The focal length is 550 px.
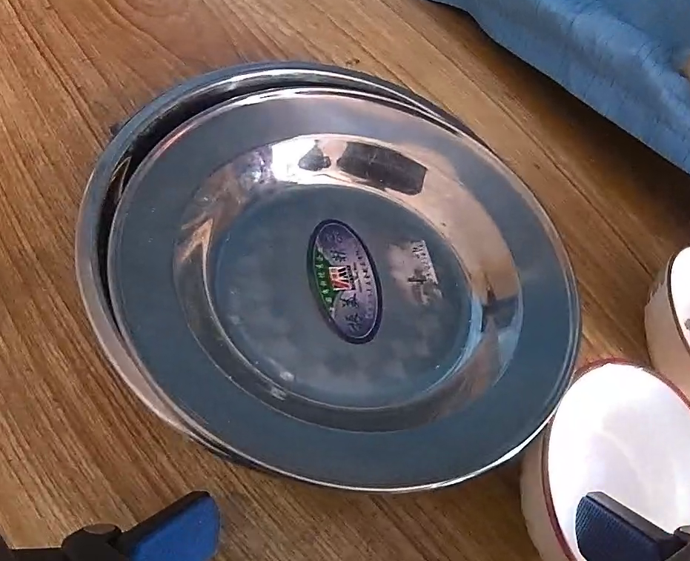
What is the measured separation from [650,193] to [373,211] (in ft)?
0.659

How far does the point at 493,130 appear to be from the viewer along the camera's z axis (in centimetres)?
28.5

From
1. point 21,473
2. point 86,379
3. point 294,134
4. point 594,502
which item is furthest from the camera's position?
point 294,134

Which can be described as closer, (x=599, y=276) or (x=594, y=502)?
(x=594, y=502)

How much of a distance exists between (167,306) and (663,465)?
183 millimetres

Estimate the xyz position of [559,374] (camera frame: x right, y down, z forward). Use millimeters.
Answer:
(69, 29, 167)

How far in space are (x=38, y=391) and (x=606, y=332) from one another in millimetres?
233

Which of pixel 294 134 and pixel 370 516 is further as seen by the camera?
pixel 294 134

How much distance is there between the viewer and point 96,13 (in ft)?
0.826

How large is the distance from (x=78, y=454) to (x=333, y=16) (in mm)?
265

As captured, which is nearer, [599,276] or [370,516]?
[370,516]

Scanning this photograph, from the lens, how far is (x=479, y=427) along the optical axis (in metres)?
0.154

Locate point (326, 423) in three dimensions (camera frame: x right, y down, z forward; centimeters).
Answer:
(-0.5, 3.9, 15.0)

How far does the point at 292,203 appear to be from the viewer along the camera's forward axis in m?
0.208

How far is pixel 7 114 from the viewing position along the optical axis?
0.205 m

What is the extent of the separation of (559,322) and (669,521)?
8.7 cm

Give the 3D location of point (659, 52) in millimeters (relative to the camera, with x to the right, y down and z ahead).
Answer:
(165, -132, 249)

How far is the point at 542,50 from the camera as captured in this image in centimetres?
28.5

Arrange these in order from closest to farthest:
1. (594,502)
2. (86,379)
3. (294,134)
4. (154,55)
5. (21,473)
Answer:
1. (594,502)
2. (21,473)
3. (86,379)
4. (294,134)
5. (154,55)

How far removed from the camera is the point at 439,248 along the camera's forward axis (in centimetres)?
21.5

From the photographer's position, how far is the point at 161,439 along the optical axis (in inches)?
6.29

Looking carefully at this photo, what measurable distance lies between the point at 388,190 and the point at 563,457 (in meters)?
0.123

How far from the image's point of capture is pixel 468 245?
0.215m
